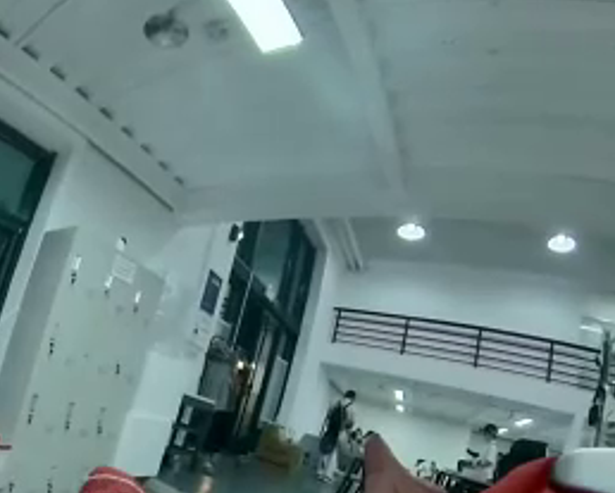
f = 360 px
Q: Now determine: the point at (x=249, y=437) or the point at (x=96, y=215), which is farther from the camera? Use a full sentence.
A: In this photo, of the point at (x=249, y=437) and the point at (x=96, y=215), the more distant one is the point at (x=249, y=437).
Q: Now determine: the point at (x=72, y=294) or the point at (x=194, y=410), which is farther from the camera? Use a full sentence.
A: In this photo, of the point at (x=72, y=294) and the point at (x=194, y=410), the more distant one is the point at (x=194, y=410).
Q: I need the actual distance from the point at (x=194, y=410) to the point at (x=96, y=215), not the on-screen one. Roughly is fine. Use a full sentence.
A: A straight line from the point at (x=194, y=410) to the point at (x=96, y=215) would be 8 feet long.
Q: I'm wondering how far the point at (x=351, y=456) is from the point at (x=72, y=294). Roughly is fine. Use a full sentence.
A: From the point at (x=72, y=294) to the point at (x=351, y=456) it is 10 feet.
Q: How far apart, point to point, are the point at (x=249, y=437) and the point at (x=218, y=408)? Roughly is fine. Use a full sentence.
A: The distance separating the point at (x=249, y=437) and the point at (x=218, y=408) is roughly 7 feet.
